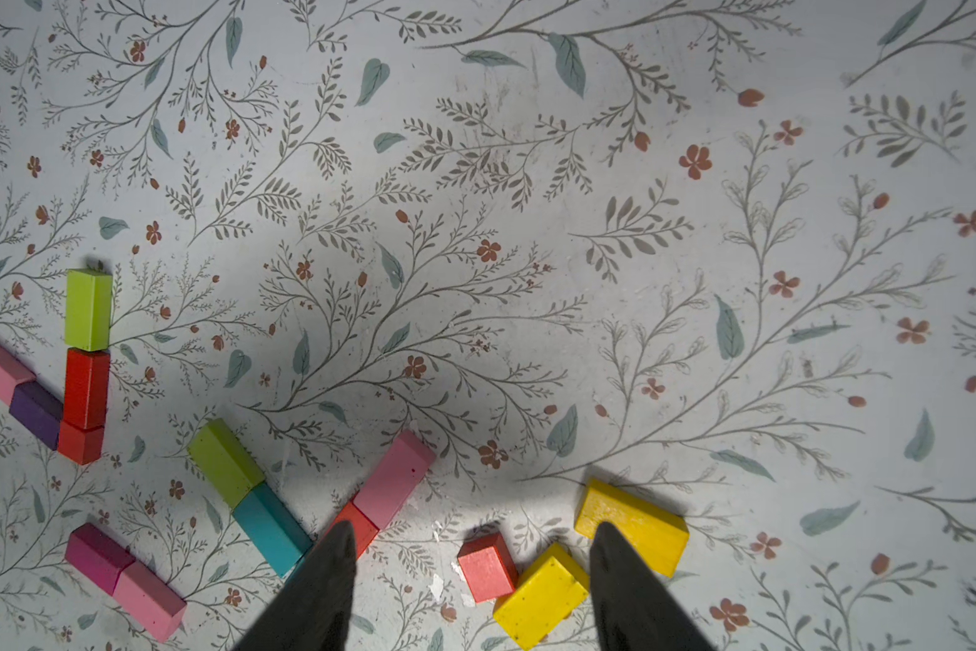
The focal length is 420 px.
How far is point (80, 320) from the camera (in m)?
0.349
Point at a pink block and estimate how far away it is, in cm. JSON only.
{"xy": [380, 498], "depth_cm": 29.0}
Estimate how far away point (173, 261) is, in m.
0.339
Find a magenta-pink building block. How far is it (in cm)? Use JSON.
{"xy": [142, 592], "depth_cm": 35.4}
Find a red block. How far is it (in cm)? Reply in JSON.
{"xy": [84, 404], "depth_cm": 35.5}
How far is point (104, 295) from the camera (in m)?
0.353
